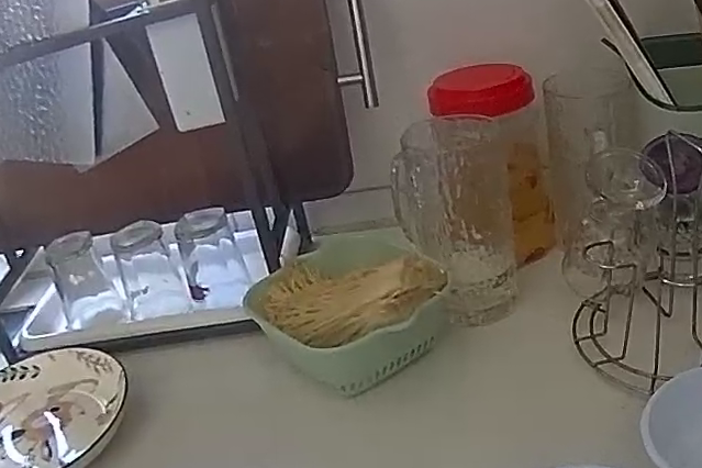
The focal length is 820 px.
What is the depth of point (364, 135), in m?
0.74
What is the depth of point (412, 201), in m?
0.65
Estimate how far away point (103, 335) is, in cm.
72.2
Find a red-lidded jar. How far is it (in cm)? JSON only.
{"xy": [487, 89], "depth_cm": 64.4}
